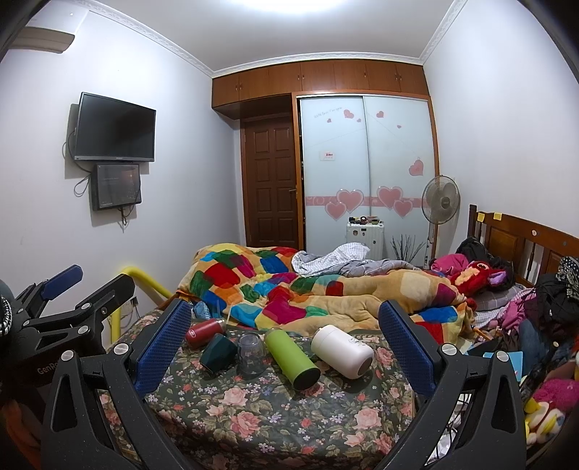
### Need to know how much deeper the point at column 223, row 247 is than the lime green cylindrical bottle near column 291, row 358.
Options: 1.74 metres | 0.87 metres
0.87 metres

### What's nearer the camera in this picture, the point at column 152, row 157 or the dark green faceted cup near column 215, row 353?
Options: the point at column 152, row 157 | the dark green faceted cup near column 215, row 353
the dark green faceted cup near column 215, row 353

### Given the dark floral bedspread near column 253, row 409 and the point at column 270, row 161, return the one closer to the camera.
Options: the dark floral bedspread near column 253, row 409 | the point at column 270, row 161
the dark floral bedspread near column 253, row 409

